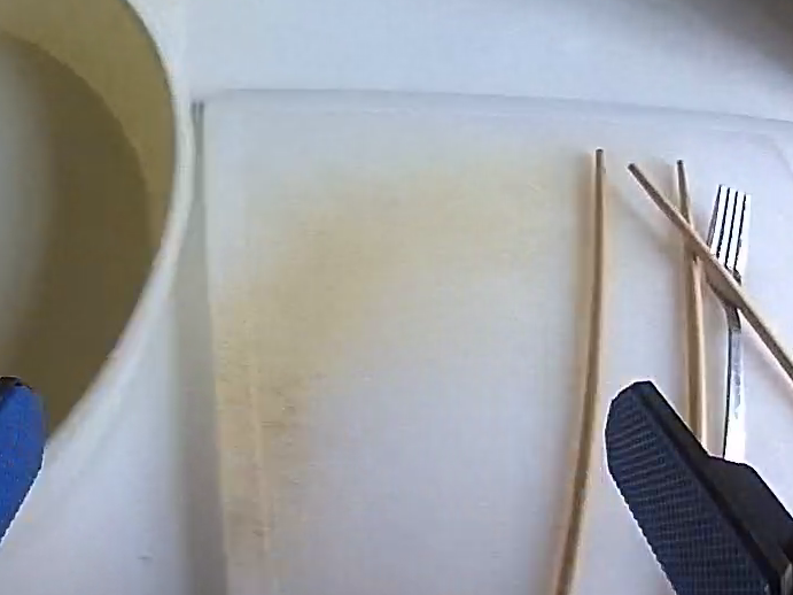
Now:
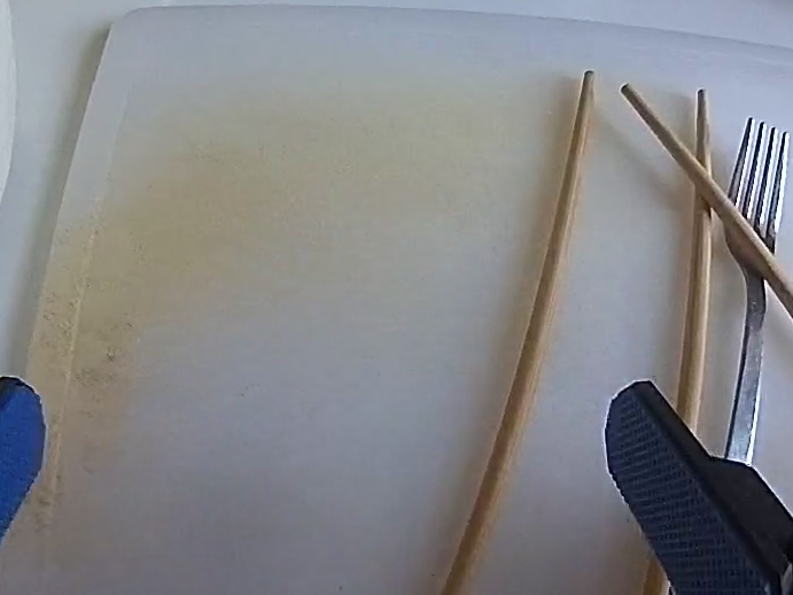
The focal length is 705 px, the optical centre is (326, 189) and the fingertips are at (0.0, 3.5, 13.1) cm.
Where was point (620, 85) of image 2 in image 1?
[626, 162]
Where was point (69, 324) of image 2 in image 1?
[246, 383]
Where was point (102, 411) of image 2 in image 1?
[293, 453]
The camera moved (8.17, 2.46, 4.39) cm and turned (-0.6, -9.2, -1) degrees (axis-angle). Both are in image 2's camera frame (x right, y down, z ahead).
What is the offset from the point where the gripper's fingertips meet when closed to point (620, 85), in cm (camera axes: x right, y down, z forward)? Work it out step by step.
Match in image 1: (626, 162)
Lens distortion: large, but it has little effect on this depth
With the camera's turn undone = (626, 162) rotated by (0.6, 9.2, 1) degrees = (772, 159)
Parallax in x = 772 − 620 = 152 px
Pixels from centre = 772 − 326 = 446 px
Depth = (focal length × move right − pixels from centre × move ahead) / parallax = (705 × 8.17 − 446 × 4.39) / 152 = (5759.85 − 1957.94) / 152 = 3801.91 / 152 = 25.0 cm
Right of the camera ≈ 11.2 cm
Down from the camera ≈ -3.9 cm
Offset = (right, down, depth) − fingertips = (11.2, -3.9, 25.0) − (0.0, 3.5, 13.1) = (11.2, -7.4, 11.9) cm
Between the fingers? no
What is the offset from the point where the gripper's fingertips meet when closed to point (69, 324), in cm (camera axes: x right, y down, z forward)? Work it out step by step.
Match in image 1: (246, 383)
Lens distortion: large, but it has little effect on this depth
With the camera's turn undone = (246, 383) rotated by (0.6, 9.2, 1) degrees = (356, 374)
Parallax in x = 356 − 69 = 287 px
Pixels from centre = 356 − 326 = 30 px
Depth = (focal length × move right − pixels from centre × move ahead) / parallax = (705 × 8.17 − 30 × 4.39) / 287 = (5759.85 − 131.7) / 287 = 5628.15 / 287 = 19.6 cm
Right of the camera ≈ -7.6 cm
Down from the camera ≈ 4.0 cm
Offset = (right, down, depth) − fingertips = (-7.6, 4.0, 19.6) − (0.0, 3.5, 13.1) = (-7.6, 0.5, 6.5) cm
Between the fingers? no
